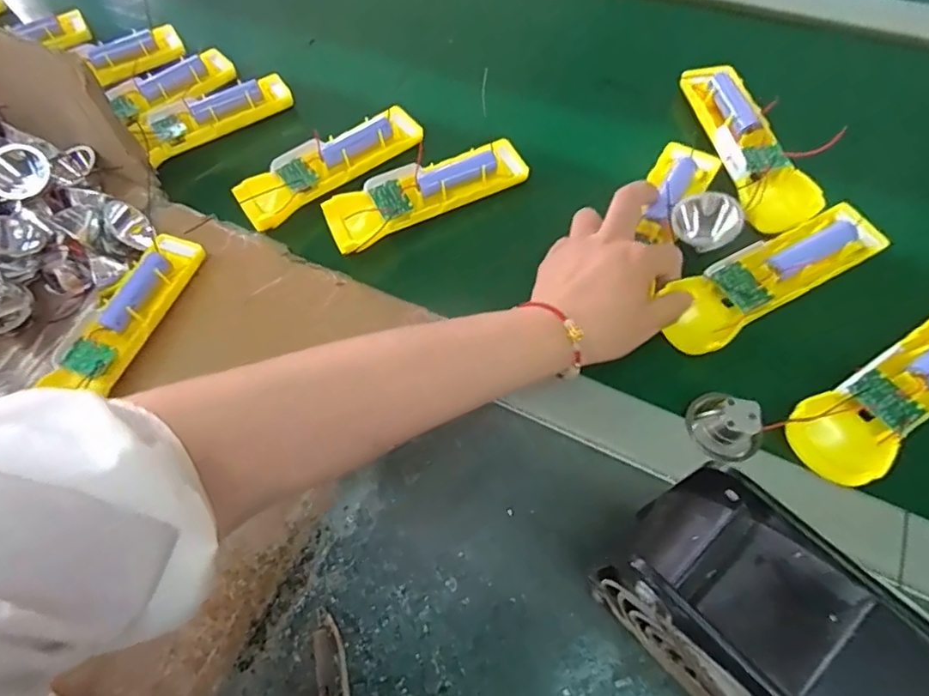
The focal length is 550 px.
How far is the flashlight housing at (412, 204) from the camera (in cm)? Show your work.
Edge pixels: (329, 230), (517, 150)
Actual size ~ 16.6 cm
Apparent size = sqrt((517 - 329)**2 + (230 - 150)**2) = 204 px
Depth = focal length * actual size / apparent size = 550 * 16.6 / 204 = 44.8 cm
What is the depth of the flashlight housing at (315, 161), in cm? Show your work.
Edge pixels: (242, 212), (409, 115)
Actual size ~ 16.6 cm
Apparent size = sqrt((409 - 242)**2 + (212 - 115)**2) = 193 px
Depth = focal length * actual size / apparent size = 550 * 16.6 / 193 = 47.3 cm
